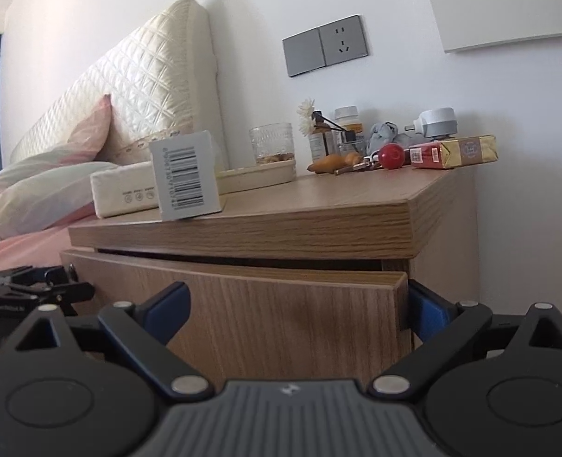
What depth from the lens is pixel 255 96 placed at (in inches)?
27.77

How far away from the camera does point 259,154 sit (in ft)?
1.914

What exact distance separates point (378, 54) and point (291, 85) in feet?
0.627

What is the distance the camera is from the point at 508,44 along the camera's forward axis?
1.341ft

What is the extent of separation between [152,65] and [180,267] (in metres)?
0.659

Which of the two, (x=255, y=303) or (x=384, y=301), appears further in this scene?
(x=255, y=303)

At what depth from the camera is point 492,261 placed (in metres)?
0.520

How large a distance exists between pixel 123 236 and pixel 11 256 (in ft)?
0.944

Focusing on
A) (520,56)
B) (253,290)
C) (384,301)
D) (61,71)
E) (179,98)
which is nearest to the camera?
(384,301)

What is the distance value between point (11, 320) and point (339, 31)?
26.35 inches

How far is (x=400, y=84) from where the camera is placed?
537 millimetres

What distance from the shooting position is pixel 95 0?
0.980 m

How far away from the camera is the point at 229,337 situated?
164mm

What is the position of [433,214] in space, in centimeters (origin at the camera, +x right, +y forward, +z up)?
(7.5, 15.8, 0.6)

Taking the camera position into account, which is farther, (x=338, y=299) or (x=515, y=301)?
(x=515, y=301)

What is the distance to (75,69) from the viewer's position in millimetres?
1125

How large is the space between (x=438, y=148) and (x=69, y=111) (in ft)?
3.856

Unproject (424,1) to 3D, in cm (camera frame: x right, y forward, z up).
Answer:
(24.9, 46.5, 39.1)

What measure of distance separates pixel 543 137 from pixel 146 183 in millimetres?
593

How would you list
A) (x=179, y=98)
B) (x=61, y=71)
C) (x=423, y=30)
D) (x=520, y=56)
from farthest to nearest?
(x=61, y=71) > (x=179, y=98) > (x=423, y=30) > (x=520, y=56)

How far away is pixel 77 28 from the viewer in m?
1.084

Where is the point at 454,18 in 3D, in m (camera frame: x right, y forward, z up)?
(0.283, 0.432, 0.337)

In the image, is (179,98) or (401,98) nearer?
(401,98)
